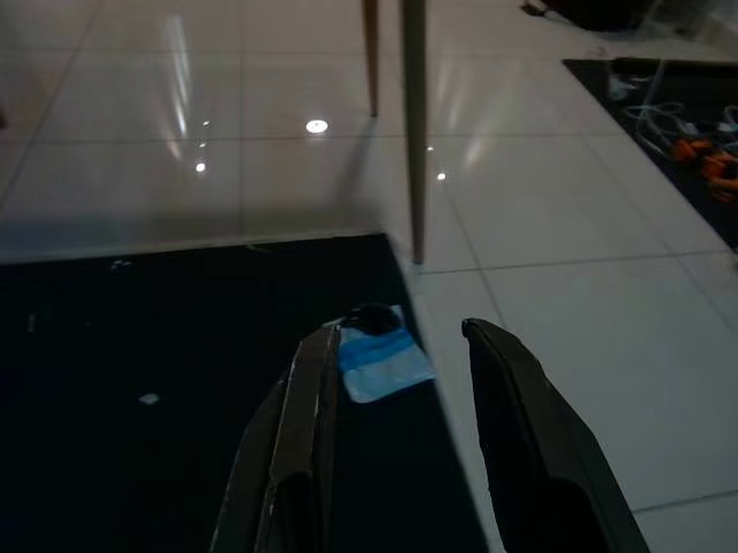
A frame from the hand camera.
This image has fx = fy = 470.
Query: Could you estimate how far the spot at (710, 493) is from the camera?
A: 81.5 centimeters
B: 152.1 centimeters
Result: A
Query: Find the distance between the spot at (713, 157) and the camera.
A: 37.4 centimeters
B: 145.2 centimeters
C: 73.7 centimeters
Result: B
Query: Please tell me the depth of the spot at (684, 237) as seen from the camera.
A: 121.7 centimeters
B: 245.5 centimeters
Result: A
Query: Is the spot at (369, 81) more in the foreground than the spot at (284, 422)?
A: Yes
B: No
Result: B
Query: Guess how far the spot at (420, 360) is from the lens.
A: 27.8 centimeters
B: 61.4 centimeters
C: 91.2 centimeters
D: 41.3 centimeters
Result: C
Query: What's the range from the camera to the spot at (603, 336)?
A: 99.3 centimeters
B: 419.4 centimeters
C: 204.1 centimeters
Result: A
